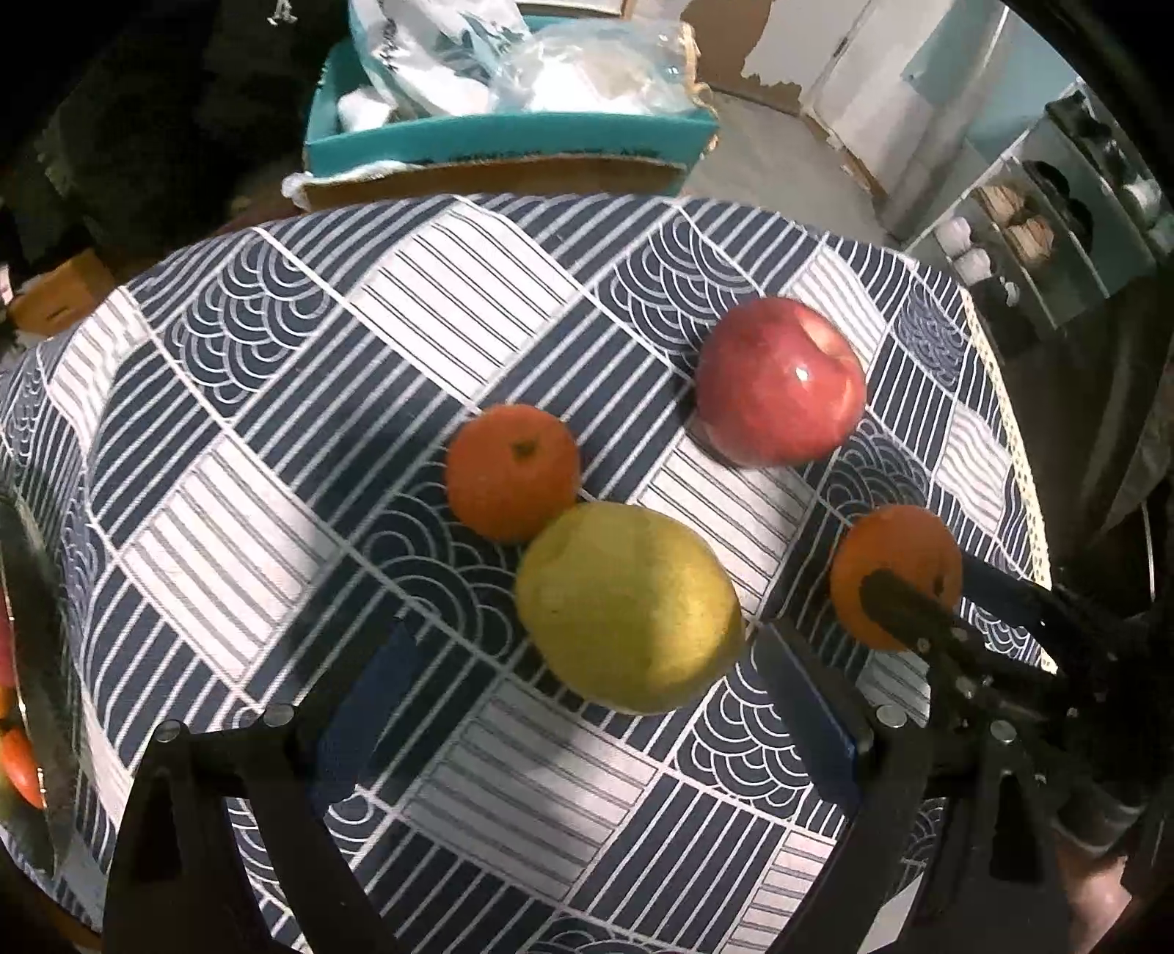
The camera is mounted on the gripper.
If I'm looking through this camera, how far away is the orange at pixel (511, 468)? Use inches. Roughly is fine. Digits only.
5
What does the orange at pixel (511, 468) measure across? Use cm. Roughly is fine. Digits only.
4
